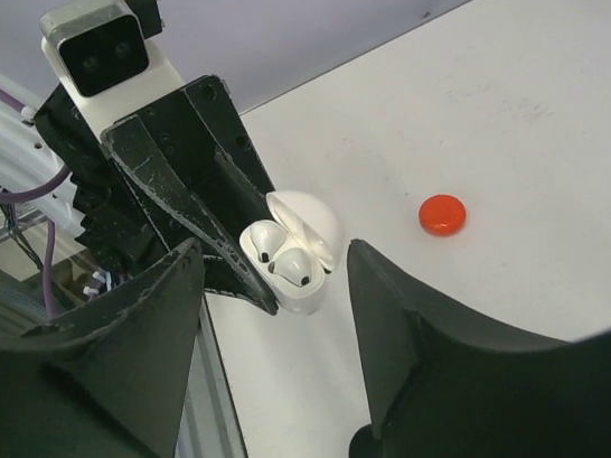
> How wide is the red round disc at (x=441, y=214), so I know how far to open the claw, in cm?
about 4.8 centimetres
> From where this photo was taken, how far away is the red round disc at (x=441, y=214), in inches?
about 18.6 inches
